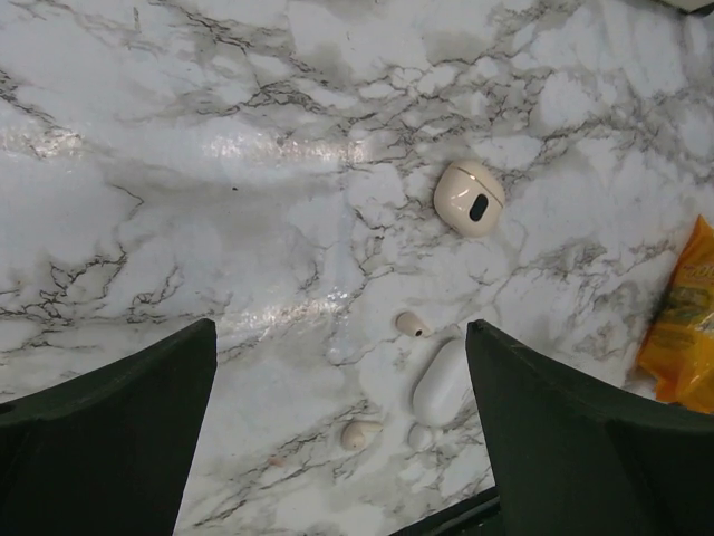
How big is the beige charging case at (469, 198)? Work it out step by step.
Actual size: about 4.4 cm
Endpoints: (450, 225), (489, 172)
Apparent size = sqrt((489 - 450)^2 + (225 - 172)^2) = 66 px
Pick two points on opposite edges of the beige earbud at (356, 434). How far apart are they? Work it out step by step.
Actual size: about 2.5 cm
Endpoints: (344, 447), (370, 421)
Apparent size = sqrt((370 - 344)^2 + (447 - 421)^2) = 37 px
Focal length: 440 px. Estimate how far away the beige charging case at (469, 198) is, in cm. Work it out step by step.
Depth = focal length * actual size / apparent size = 440 * 4.4 / 66 = 29.3 cm
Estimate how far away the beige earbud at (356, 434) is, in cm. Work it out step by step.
Depth = focal length * actual size / apparent size = 440 * 2.5 / 37 = 29.7 cm
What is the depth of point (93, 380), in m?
0.091
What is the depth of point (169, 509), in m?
0.111
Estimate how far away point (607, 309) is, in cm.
44.1
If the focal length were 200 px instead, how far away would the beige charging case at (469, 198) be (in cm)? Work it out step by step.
Depth = focal length * actual size / apparent size = 200 * 4.4 / 66 = 13.3 cm
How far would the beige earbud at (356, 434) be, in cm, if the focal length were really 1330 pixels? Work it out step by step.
Depth = focal length * actual size / apparent size = 1330 * 2.5 / 37 = 89.9 cm
